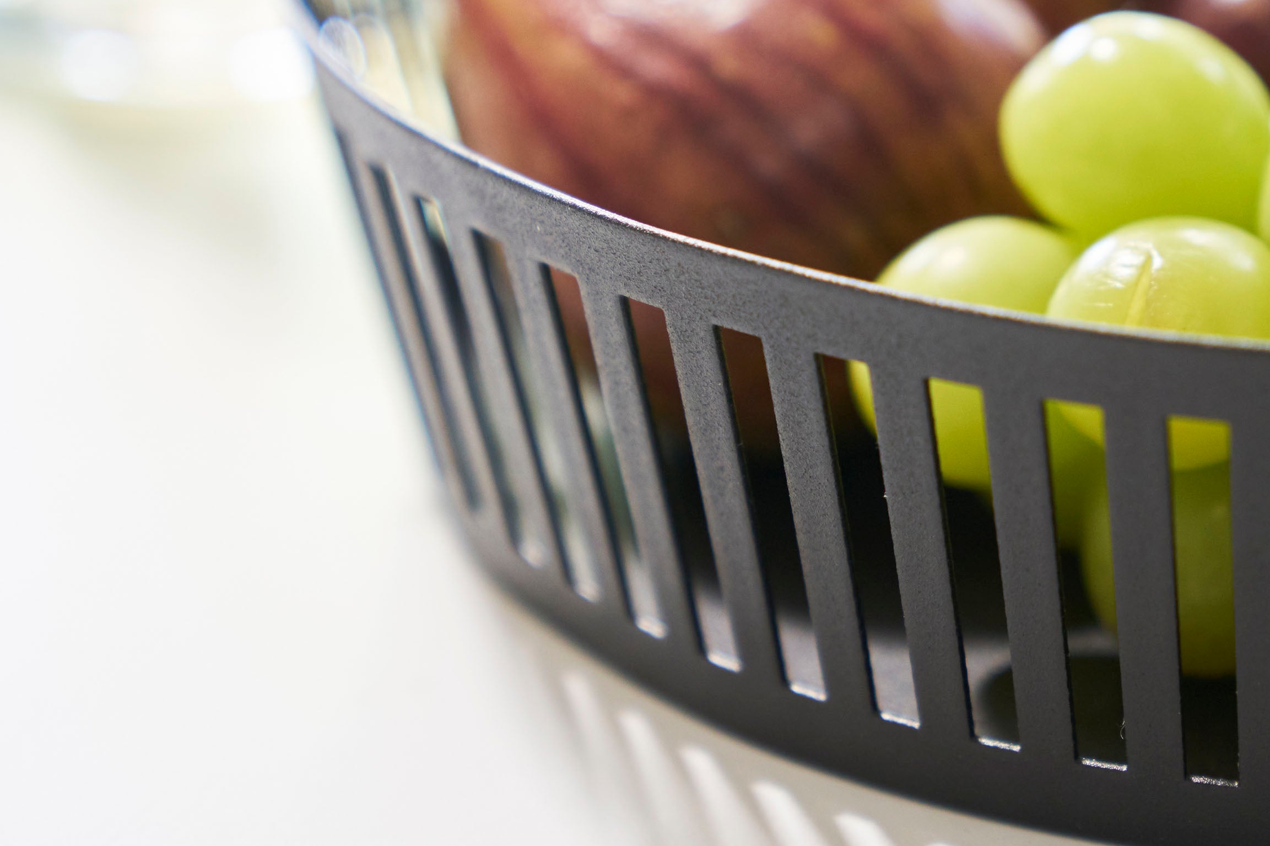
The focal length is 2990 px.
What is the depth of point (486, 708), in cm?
28.4
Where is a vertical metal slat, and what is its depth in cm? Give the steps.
Pixel: (1264, 606)
Endpoints: (1262, 421), (1266, 797)
Apparent size = √((1266 − 1262)² + (797 − 421)²) = 376 px
Real size ≈ 3.0 cm
Distance from the camera = focal length × real size / apparent size = 2990 × 3.0 / 376 = 23.9 cm
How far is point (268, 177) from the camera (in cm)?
38.4
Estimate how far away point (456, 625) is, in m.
0.296
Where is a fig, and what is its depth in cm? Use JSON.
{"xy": [706, 48], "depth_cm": 30.1}
